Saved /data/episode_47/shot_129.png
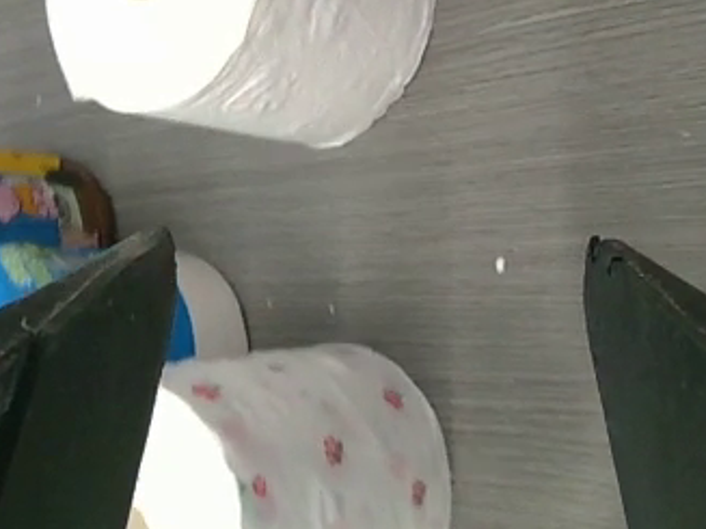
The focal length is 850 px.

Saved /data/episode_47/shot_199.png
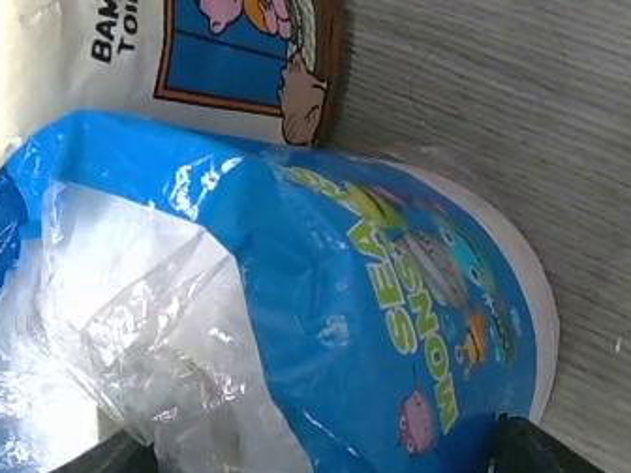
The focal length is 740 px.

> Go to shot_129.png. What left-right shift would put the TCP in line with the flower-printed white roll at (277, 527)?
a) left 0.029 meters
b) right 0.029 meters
a
